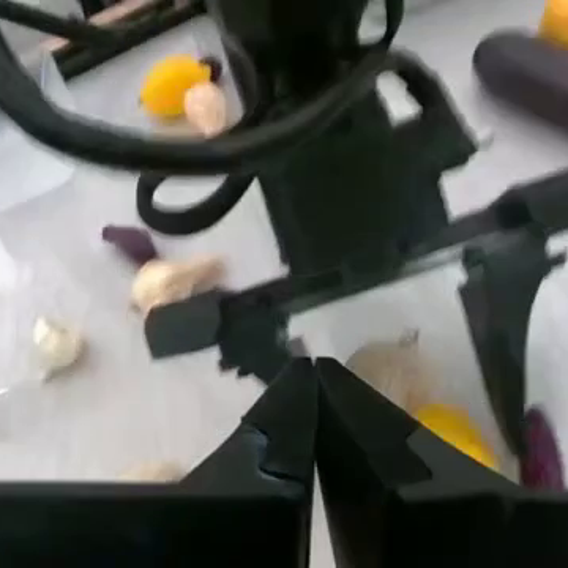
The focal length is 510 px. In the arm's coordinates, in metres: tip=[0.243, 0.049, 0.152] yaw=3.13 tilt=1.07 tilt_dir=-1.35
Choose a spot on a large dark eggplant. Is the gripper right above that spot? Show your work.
Large dark eggplant: at (530, 73)
Going straight down, the gripper lands at: (431, 529)
Gap right in the picture ~ 0.118 m
Gap up in the picture ~ 0.260 m
Picture right, in the arm's axes = (cos(yaw), sin(yaw)) = (cos(3.13), sin(3.13)) = (-1.000, 0.012)
Picture up, in the arm's axes = (-sin(yaw), cos(yaw)) = (-0.012, -1.000)
Move = gap right * picture right + gap up * picture up = 0.118 * (-1.000, 0.012) + 0.260 * (-0.012, -1.000) = (-0.121, -0.259) m
Target = tip + move = (0.243, 0.049) + (-0.121, -0.259) = (0.122, -0.210) m
Length of the move = sqrt((-0.121)**2 + (-0.259)**2) = 0.286 m
Lined up (within 0.02 m)? 0.286 >= 0.02, so no
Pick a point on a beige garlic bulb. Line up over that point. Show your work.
Beige garlic bulb: at (205, 104)
Going straight down, the gripper lands at: (431, 529)
Gap right in the picture ~ -0.120 m
Gap up in the picture ~ 0.346 m
Picture right, in the arm's axes = (cos(yaw), sin(yaw)) = (cos(3.13), sin(3.13)) = (-1.000, 0.012)
Picture up, in the arm's axes = (-sin(yaw), cos(yaw)) = (-0.012, -1.000)
Move = gap right * picture right + gap up * picture up = -0.120 * (-1.000, 0.012) + 0.346 * (-0.012, -1.000) = (0.116, -0.347) m
Target = tip + move = (0.243, 0.049) + (0.116, -0.347) = (0.359, -0.298) m
Length of the move = sqrt(0.116**2 + (-0.347)**2) = 0.366 m
Lined up to begin with (within 0.02 m)? 0.366 >= 0.02, so no
